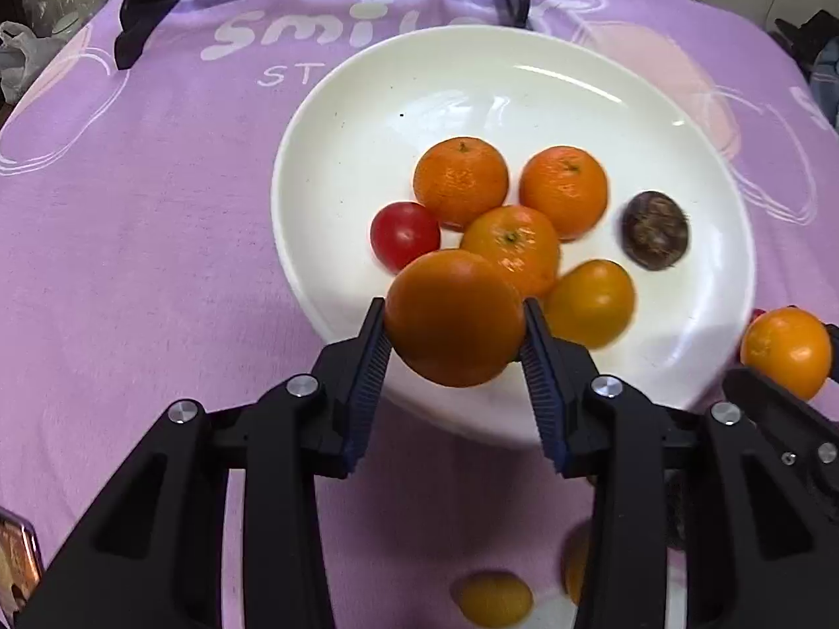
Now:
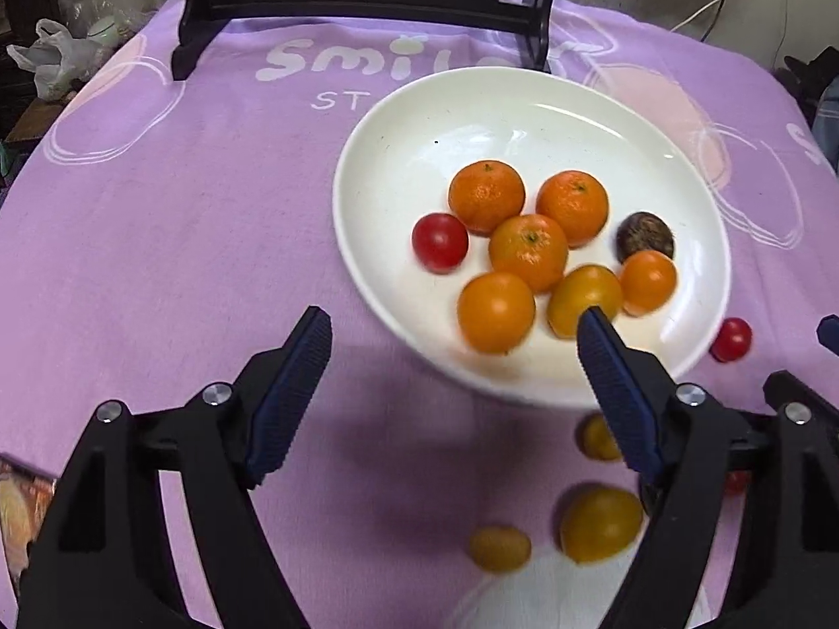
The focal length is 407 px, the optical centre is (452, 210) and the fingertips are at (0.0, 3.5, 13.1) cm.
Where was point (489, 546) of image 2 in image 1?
[481, 603]
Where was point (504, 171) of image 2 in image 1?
[482, 152]
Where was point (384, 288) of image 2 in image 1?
[334, 299]
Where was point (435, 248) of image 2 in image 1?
[399, 247]
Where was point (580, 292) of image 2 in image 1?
[585, 296]
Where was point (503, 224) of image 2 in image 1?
[478, 218]
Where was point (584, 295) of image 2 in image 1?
[591, 299]
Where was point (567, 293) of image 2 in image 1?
[568, 299]
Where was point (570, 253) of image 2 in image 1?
[563, 249]
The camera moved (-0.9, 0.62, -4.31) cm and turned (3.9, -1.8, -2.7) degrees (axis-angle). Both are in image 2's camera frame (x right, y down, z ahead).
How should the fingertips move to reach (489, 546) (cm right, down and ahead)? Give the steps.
In image 1: (481, 603)
Lens distortion: too large to triangulate
Estimated depth ≈ 12.8 cm
Right of the camera ≈ 1.6 cm
Down from the camera ≈ 14.3 cm
From the fingertips = (right, down, depth) - fingertips = (1.6, 14.3, 12.8) - (0.0, 3.5, 13.1) = (1.6, 10.8, -0.3) cm
Between the fingers? no
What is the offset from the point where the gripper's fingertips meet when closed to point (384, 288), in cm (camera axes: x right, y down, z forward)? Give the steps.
In image 1: (334, 299)
Lens distortion: small
Corrected for the turn = (334, 299) rotated by (-3.9, 1.8, 2.7) degrees = (341, 322)
Disparity in x = 341 - 384 = -43 px
Pixels from centre = 341 - 452 = -111 px
Depth = (focal length × move right - pixels from centre × move ahead) / disparity = (407 × (-0.9) - (-111) × (-4.31)) / (-43) = (-366.3 - 478.41) / (-43) = -844.71 / (-43) = 19.6 cm
Right of the camera = (x - centre x) × depth / focal length = (384 - 452) × 19.6 / 407 = -3.3 cm
Down from the camera = (y - centre y) × depth / focal length = (288 - 210) × 19.6 / 407 = 3.8 cm
From the fingertips = (right, down, depth) - fingertips = (-3.3, 3.8, 19.6) - (0.0, 3.5, 13.1) = (-3.3, 0.3, 6.5) cm
Between the fingers? no
